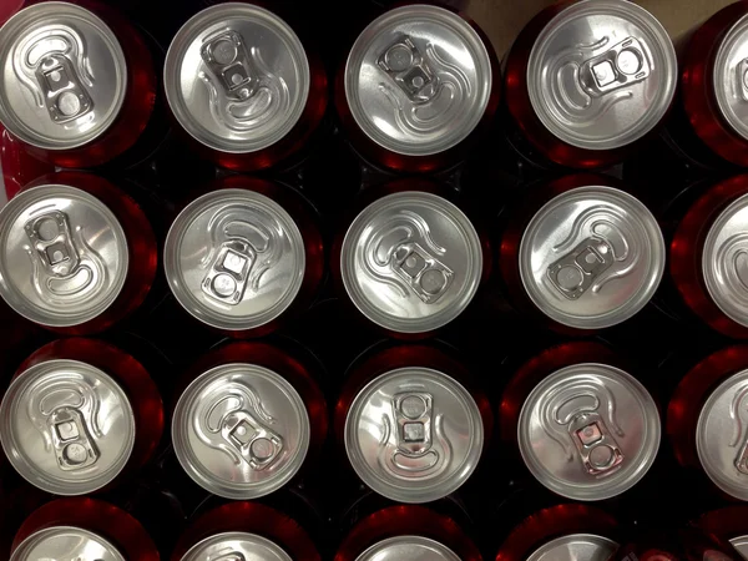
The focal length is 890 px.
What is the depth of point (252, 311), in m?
0.346
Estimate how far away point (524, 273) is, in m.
0.343
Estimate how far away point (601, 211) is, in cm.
34.3
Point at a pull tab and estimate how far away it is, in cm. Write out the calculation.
Location: (581, 267)
Edge pixels: (556, 288), (608, 243)
Size in pixels = √((608 - 556)² + (288 - 243)²) = 69 px
True size ≈ 2.6 cm
Distance from the camera = focal length × true size / size in pixels = 890 × 2.6 / 69 = 33.5 cm
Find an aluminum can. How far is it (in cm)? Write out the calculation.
Location: (581, 254)
Edge pixels: (500, 259), (665, 249)
Size in pixels = √((665 - 500)² + (259 - 249)²) = 165 px
True size ≈ 6.3 cm
Distance from the camera = focal length × true size / size in pixels = 890 × 6.3 / 165 = 34.0 cm
